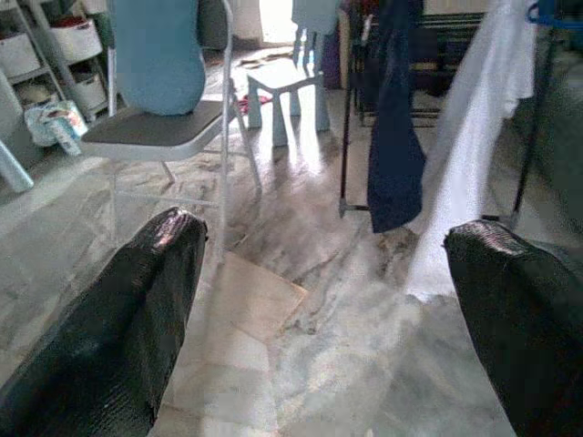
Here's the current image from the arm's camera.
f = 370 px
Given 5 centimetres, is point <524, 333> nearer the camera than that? No
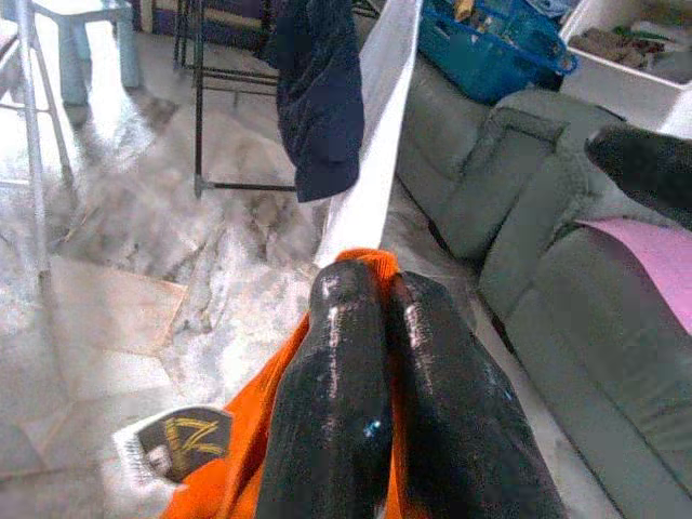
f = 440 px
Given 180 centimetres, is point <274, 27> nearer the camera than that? Yes
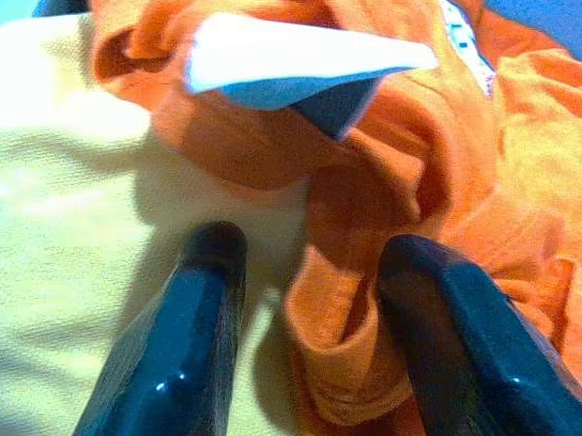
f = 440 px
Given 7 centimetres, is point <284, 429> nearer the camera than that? No
